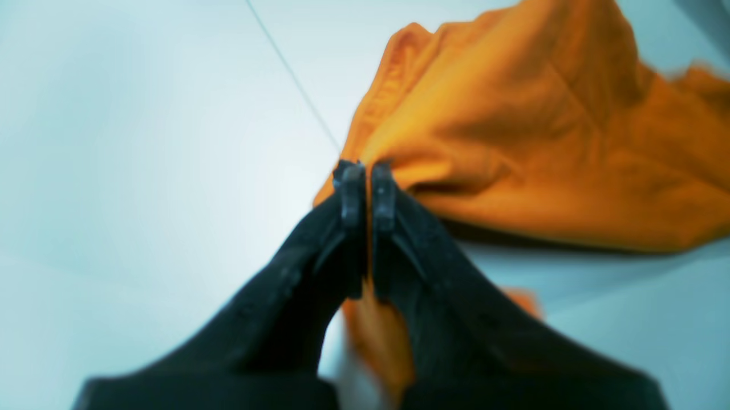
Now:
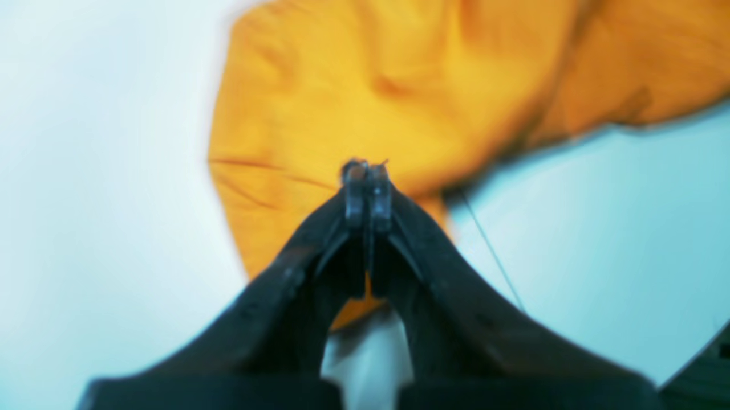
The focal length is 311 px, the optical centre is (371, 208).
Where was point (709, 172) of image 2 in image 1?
out of view
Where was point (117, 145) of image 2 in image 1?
[65, 351]
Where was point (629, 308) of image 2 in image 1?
out of view
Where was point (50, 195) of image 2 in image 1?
out of view
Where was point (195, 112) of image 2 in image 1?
[156, 301]
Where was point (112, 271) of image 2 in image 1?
out of view
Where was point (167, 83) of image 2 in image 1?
[125, 267]
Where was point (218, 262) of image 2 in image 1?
out of view
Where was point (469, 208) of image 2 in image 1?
hidden
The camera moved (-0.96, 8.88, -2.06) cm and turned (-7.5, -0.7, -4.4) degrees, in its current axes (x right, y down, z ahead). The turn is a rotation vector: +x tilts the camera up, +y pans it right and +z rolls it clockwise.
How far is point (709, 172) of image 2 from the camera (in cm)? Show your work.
Match in image 1: out of view, so can't triangulate
Estimated depth: about 23.2 cm
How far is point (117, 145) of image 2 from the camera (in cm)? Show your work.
Match in image 1: (65, 351)
Lens distortion: too large to triangulate
Estimated depth: about 20.9 cm
